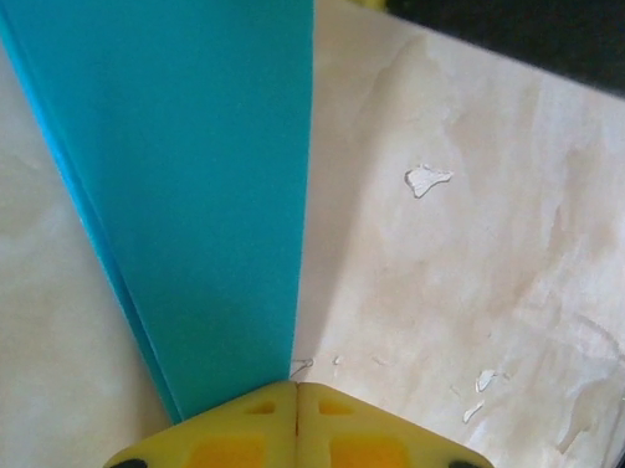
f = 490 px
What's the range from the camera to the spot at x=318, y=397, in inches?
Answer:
3.3 in.
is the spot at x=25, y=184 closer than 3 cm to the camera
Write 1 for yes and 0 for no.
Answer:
0
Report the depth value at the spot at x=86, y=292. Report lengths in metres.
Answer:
0.066 m.
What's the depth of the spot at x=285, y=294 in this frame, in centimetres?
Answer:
8.5 cm.
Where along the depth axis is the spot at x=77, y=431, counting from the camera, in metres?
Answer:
0.069 m.
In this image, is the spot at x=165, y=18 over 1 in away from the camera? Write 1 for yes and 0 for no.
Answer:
1
